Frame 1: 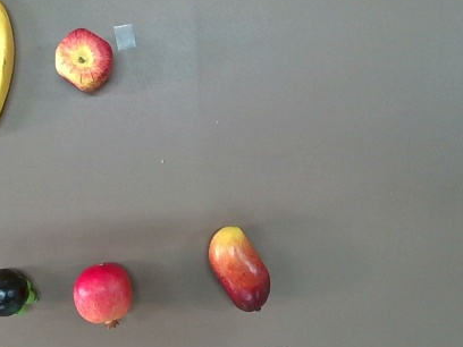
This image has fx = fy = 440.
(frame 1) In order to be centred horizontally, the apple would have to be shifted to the right.
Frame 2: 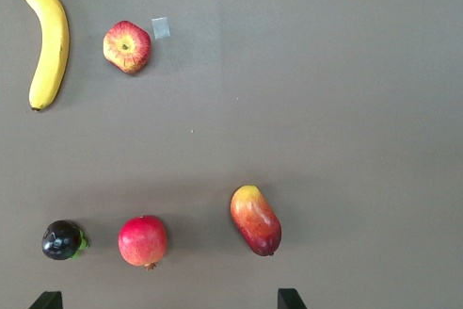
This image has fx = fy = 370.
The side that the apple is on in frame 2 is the left.
